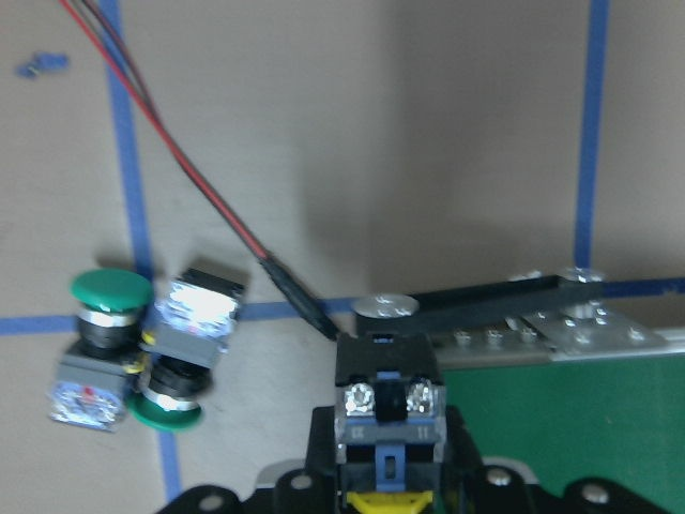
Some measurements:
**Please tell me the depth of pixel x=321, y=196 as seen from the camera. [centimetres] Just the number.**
26.2

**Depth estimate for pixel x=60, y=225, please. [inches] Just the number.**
10.2

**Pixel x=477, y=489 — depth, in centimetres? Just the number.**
10.9

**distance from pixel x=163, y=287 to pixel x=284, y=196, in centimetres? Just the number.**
8.3

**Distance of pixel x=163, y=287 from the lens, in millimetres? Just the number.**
270

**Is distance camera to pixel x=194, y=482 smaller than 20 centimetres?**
No

